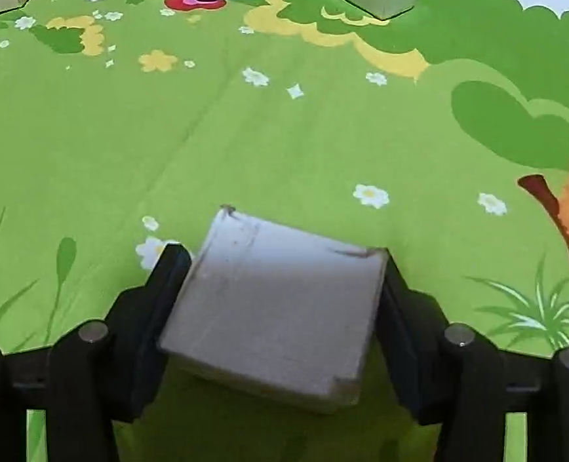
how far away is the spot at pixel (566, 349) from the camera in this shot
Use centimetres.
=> 7.4 cm.
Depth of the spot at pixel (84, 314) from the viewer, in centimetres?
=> 12.0 cm.
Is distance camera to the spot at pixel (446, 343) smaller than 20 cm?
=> Yes.
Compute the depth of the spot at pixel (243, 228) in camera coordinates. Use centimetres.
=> 10.3 cm.
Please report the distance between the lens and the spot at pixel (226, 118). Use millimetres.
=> 163 mm.
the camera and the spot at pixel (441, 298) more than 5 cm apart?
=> Yes.
